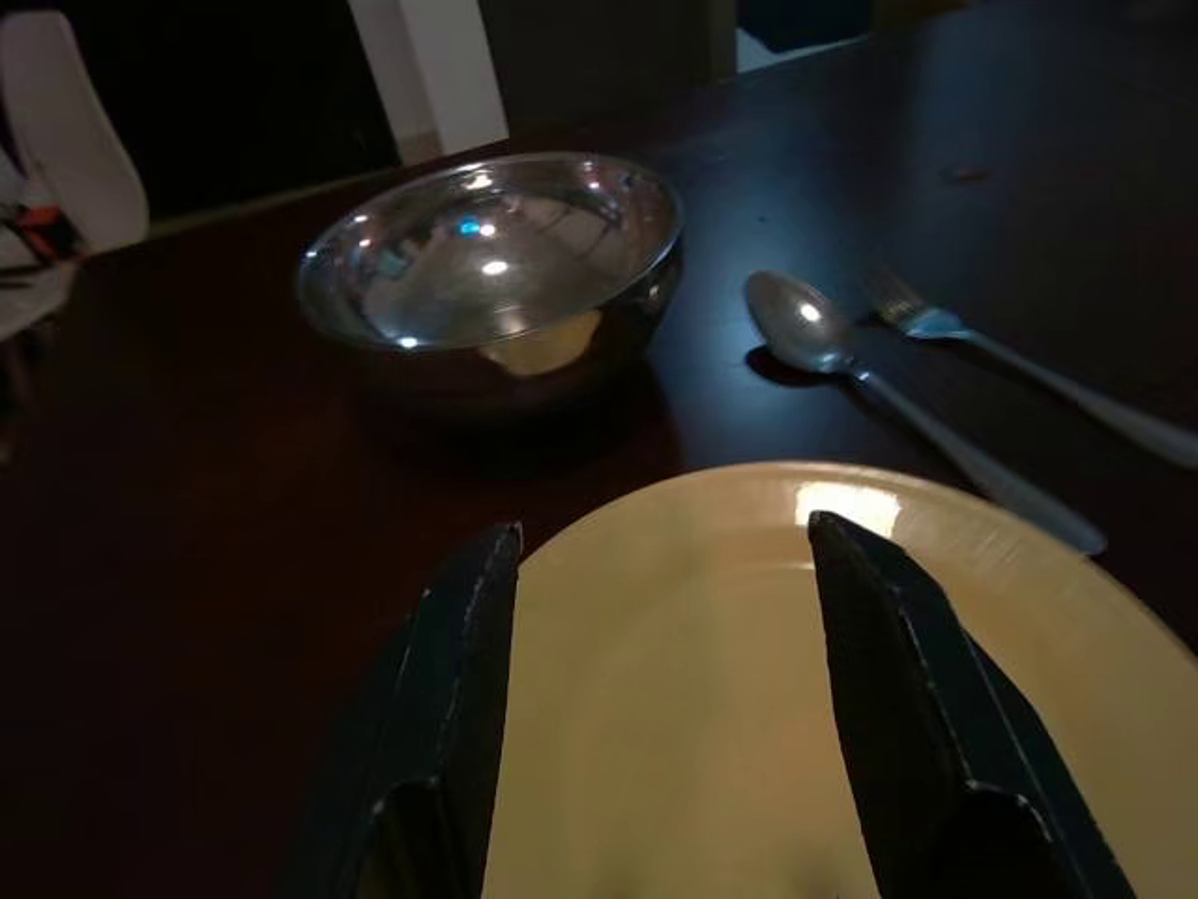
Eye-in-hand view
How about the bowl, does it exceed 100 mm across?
yes
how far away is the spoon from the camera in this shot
335 mm
